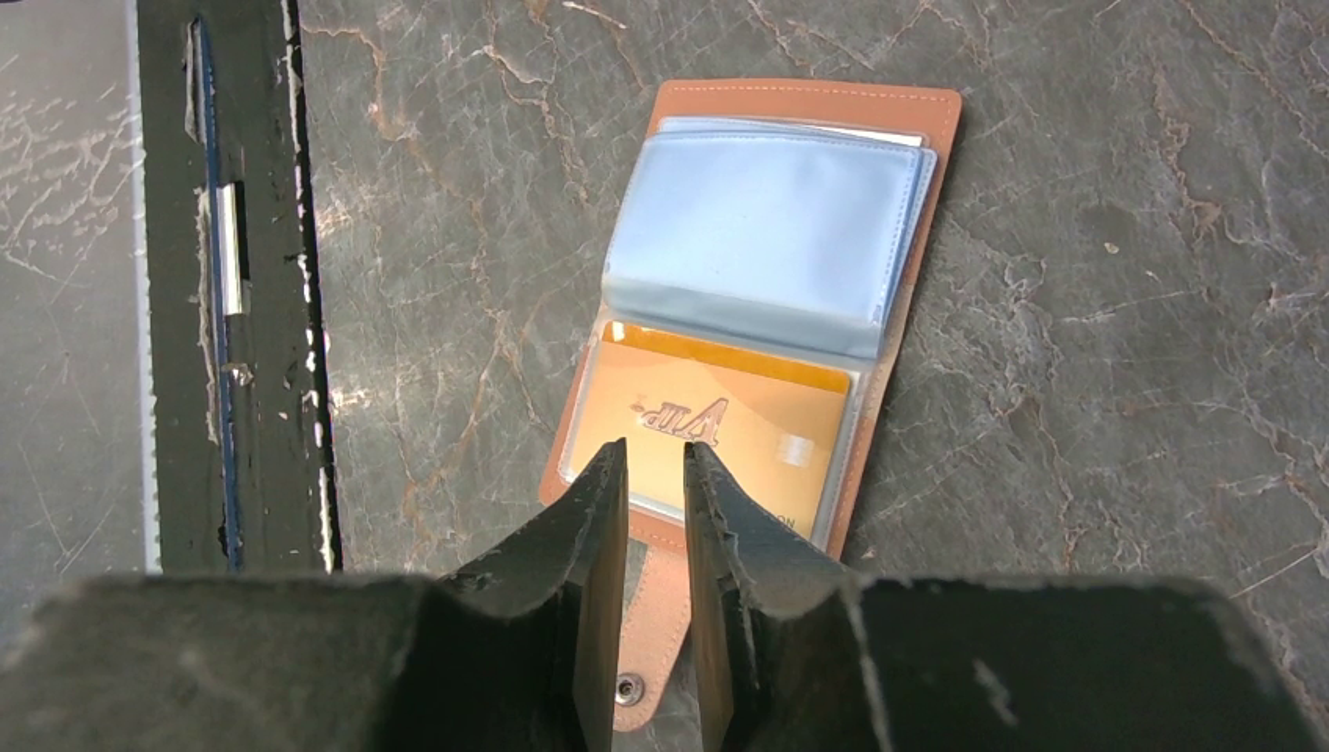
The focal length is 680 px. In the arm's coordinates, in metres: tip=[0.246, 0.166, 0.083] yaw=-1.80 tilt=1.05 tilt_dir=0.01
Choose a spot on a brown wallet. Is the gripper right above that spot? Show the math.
Brown wallet: at (842, 105)
Going straight down, the gripper lands at: (746, 455)
Offset right in the image: about 0.034 m
Offset up in the image: about 0.109 m
Image right, in the arm's axes = (cos(yaw), sin(yaw)) = (cos(-1.80), sin(-1.80)) = (-0.227, -0.974)
Image up, in the arm's axes = (-sin(yaw), cos(yaw)) = (0.974, -0.227)
Move = offset right * image right + offset up * image up = 0.034 * (-0.227, -0.974) + 0.109 * (0.974, -0.227) = (0.098, -0.058) m
Target = tip + move = (0.246, 0.166) + (0.098, -0.058) = (0.344, 0.108) m
Length of the move = sqrt(0.098^2 + (-0.058)^2) = 0.114 m
Lined up (within 0.02 m)? 0.114 >= 0.02, so no
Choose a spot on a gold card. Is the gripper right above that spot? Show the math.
Gold card: at (680, 390)
Going straight down, the gripper lands at: (746, 455)
Offset right in the image: about -0.019 m
Offset up in the image: about 0.021 m
Image right, in the arm's axes = (cos(yaw), sin(yaw)) = (cos(-1.80), sin(-1.80)) = (-0.227, -0.974)
Image up, in the arm's axes = (-sin(yaw), cos(yaw)) = (0.974, -0.227)
Move = offset right * image right + offset up * image up = -0.019 * (-0.227, -0.974) + 0.021 * (0.974, -0.227) = (0.025, 0.014) m
Target = tip + move = (0.246, 0.166) + (0.025, 0.014) = (0.271, 0.180) m
Length of the move = sqrt(0.025^2 + 0.014^2) = 0.029 m
Lined up (within 0.02 m)? 0.029 >= 0.02, so no
